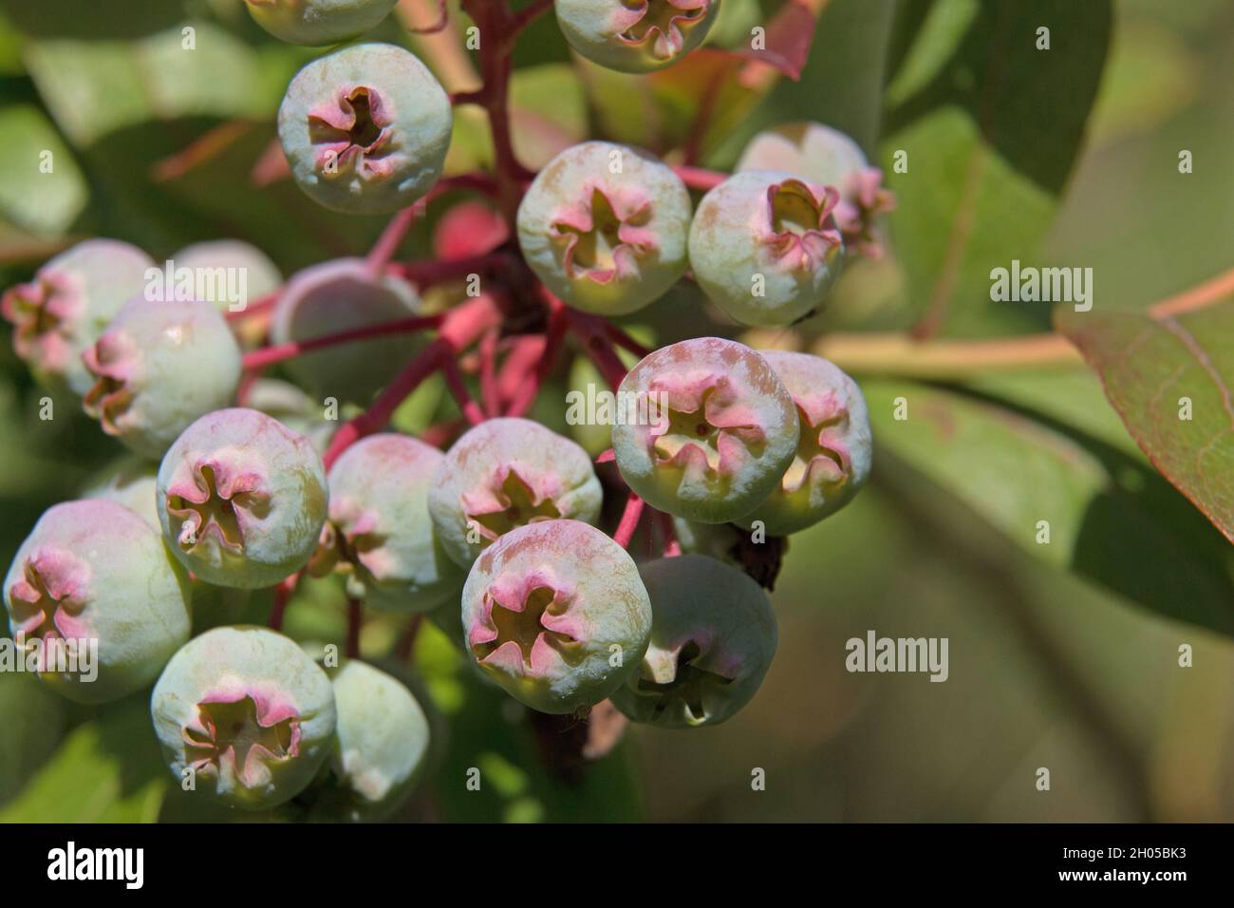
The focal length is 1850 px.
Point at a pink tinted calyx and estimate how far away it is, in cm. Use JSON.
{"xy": [527, 625], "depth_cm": 10.7}
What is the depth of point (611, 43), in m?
0.115
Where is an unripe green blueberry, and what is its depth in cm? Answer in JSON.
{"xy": [556, 614], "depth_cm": 10.5}
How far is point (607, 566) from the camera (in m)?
0.105
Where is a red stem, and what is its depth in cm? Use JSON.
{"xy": [334, 340], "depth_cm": 12.6}
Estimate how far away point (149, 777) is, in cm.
14.1
